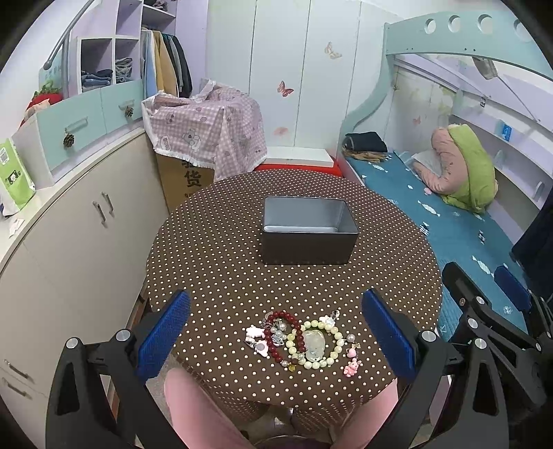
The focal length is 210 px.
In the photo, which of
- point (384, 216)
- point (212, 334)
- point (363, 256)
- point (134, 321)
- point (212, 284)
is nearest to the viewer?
point (212, 334)

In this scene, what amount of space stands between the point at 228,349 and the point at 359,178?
132.5 cm

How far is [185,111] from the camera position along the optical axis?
33.60 inches

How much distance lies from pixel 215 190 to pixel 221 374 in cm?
41.0

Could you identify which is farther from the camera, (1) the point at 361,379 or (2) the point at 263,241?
(2) the point at 263,241

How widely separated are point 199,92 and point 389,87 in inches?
59.57

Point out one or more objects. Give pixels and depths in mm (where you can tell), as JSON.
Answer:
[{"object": "round desk", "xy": [221, 269], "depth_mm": 322}, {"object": "red bracelet", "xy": [288, 336]}, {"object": "dark box", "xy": [309, 235], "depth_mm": 296}, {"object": "pale bracelet", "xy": [325, 340]}]

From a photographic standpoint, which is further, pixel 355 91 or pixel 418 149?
pixel 418 149

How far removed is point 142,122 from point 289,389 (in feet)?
4.400

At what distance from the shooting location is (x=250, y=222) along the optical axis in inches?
16.26

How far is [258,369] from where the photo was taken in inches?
8.30

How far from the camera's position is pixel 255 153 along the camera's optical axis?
1424 mm

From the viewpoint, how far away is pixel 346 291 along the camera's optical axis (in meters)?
0.299

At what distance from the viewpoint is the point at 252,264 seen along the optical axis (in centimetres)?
33.3

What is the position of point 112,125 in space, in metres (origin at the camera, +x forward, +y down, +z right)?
(0.699, -0.508, -0.789)

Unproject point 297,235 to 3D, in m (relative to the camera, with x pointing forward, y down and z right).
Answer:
(0.294, 0.004, 0.028)

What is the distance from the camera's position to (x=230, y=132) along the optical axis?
38.43 inches

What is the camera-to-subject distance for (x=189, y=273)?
0.312 meters
